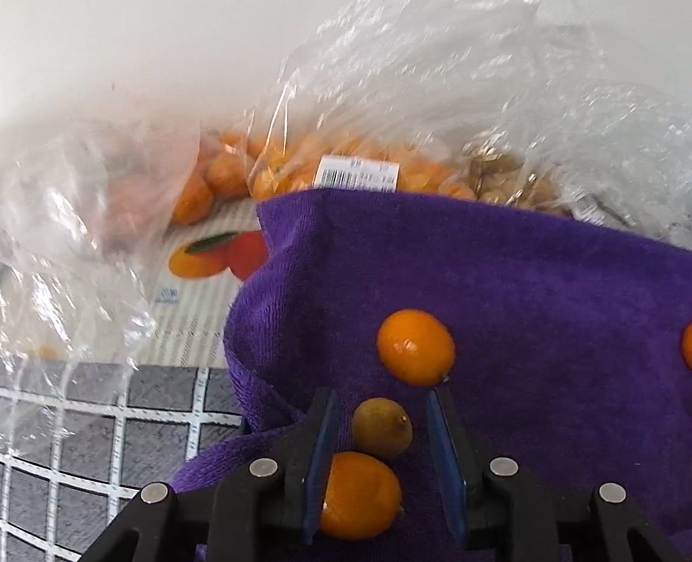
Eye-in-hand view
- Is the green kumquat at (x=381, y=428) in front of the purple towel at (x=538, y=308), as seen from the camera? (yes/no)
- yes
- Camera distance of the surface at (x=397, y=162)? Round it. Tell me briefly.
- That's 0.24 m.
- Could you estimate how far the surface at (x=500, y=61) is from the camera? Round it. Tell me briefly.
- Its depth is about 0.24 m.
- How far is the surface at (x=684, y=385) from where the picture was taken? Round it. Tell me briefly.
- Its depth is about 0.15 m.
